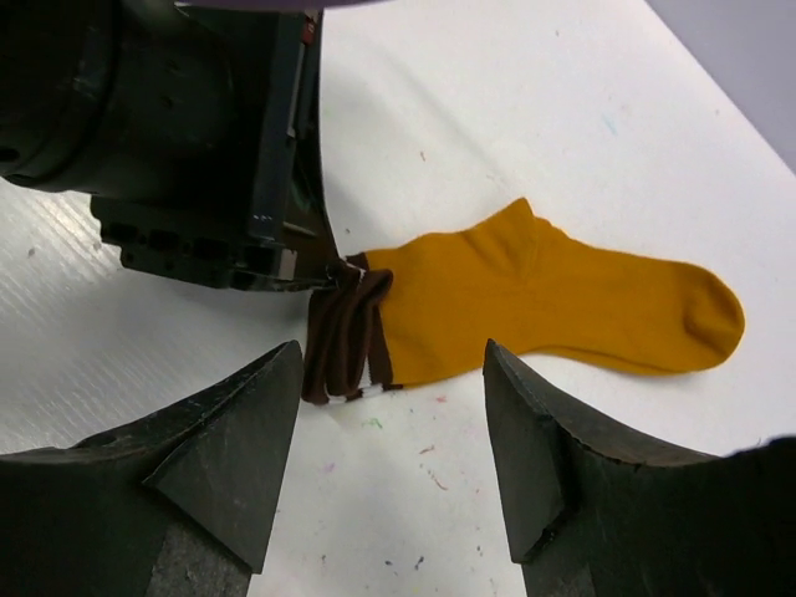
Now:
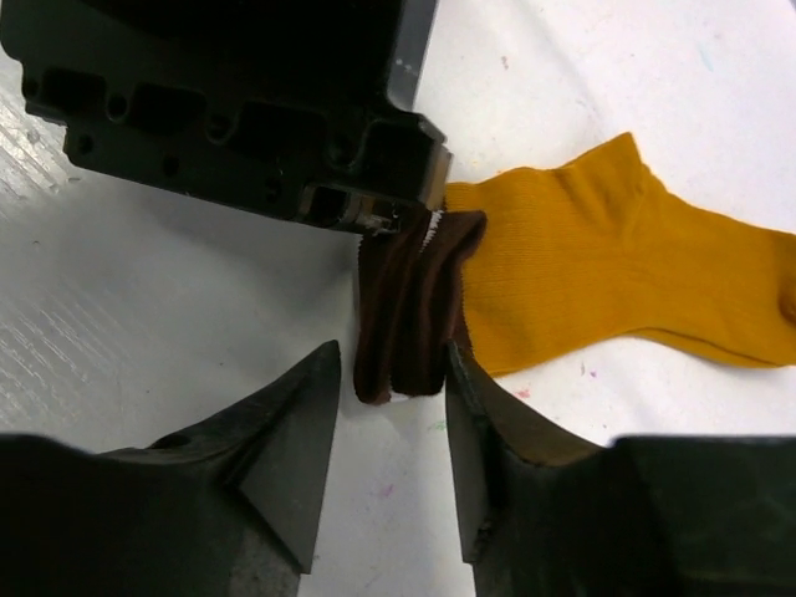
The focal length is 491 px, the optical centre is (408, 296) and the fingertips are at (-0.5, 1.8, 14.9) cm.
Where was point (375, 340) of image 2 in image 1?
[313, 360]
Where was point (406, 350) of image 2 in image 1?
[334, 366]
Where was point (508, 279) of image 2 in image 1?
[419, 314]
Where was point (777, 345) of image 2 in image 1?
[681, 355]
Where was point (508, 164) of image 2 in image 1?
[425, 231]
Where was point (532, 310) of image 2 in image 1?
[441, 336]
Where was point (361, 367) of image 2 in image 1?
[305, 379]
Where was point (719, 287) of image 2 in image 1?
[621, 311]
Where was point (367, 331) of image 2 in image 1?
[309, 354]
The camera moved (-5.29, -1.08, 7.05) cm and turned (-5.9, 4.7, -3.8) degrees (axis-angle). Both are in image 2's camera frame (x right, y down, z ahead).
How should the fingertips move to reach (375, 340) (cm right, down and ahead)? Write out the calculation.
In image 1: (313, 360)
Lens distortion: small
Without the rotation = (313, 360) rotated by (5.9, -4.7, 3.8) degrees = (269, 302)
Disparity in x = 269 - 375 = -106 px
Pixels from centre = 269 - 408 = -139 px
Depth = (focal length * move right - pixels from centre * move ahead) / disparity = (491 * (-5.29) - (-139) * 7.05) / (-106) = (-2597.39 - (-979.95)) / (-106) = -1617.44 / (-106) = 15.3 cm
Right of the camera = (x - centre x) * depth / focal length = (375 - 408) * 15.3 / 491 = -1.0 cm
Down from the camera = (y - centre y) * depth / focal length = (340 - 296) * 15.3 / 491 = 1.4 cm
Offset = (right, down, depth) - fingertips = (-1.0, 1.4, 15.3) - (-0.5, 1.8, 14.9) = (-0.5, -0.4, 0.4) cm
Between the fingers? maybe
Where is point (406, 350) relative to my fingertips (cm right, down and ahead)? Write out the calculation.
In image 1: (334, 366)
Lens distortion: small
Without the rotation = (334, 366) rotated by (5.9, -4.7, 3.8) degrees = (290, 309)
Disparity in x = 290 - 406 = -116 px
Pixels from centre = 290 - 408 = -118 px
Depth = (focal length * move right - pixels from centre * move ahead) / disparity = (491 * (-5.29) - (-118) * 7.05) / (-116) = (-2597.39 - (-831.9)) / (-116) = -1765.49 / (-116) = 15.2 cm
Right of the camera = (x - centre x) * depth / focal length = (406 - 408) * 15.2 / 491 = -0.1 cm
Down from the camera = (y - centre y) * depth / focal length = (350 - 296) * 15.2 / 491 = 1.7 cm
Offset = (right, down, depth) - fingertips = (-0.1, 1.7, 15.2) - (-0.5, 1.8, 14.9) = (0.4, -0.1, 0.3) cm
Between the fingers? yes
